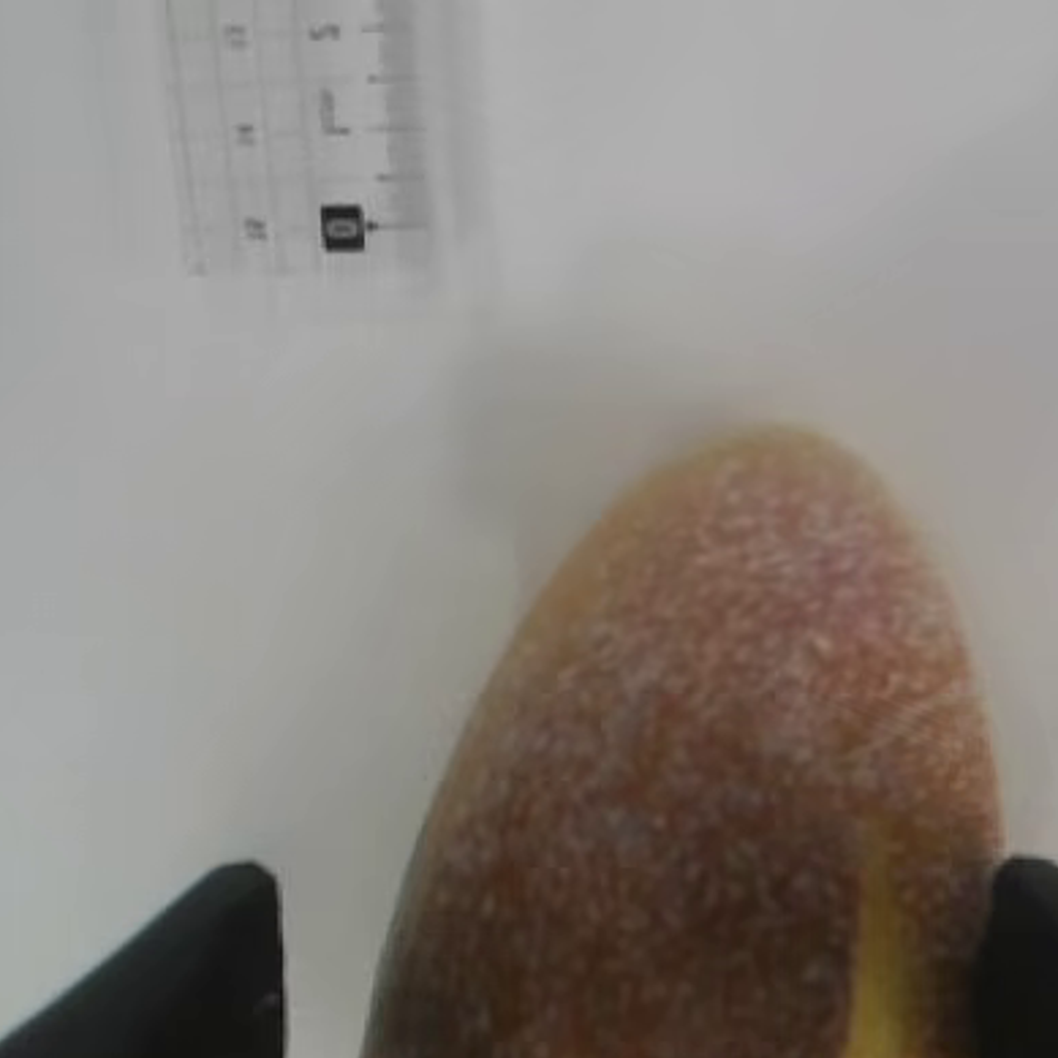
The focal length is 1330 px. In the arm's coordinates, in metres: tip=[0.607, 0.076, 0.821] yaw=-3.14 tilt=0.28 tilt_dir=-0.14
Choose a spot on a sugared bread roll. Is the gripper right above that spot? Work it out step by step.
Sugared bread roll: at (686, 896)
Spot straight below the gripper: (628, 958)
Error right in the image: about 0.006 m
Error up in the image: about 0.012 m
Image right, in the arm's axes = (cos(yaw), sin(yaw)) = (cos(-3.14), sin(-3.14)) = (-1.000, -0.002)
Image up, in the arm's axes = (-sin(yaw), cos(yaw)) = (0.002, -1.000)
Move = error right * image right + error up * image up = 0.006 * (-1.000, -0.002) + 0.012 * (0.002, -1.000) = (-0.006, -0.012) m
New position = tip + move = (0.607, 0.076) + (-0.006, -0.012) = (0.601, 0.064) m
Length of the move = sqrt((-0.006)^2 + (-0.012)^2) = 0.013 m
Lined up (within 0.02 m)? 0.013 < 0.02, so yes
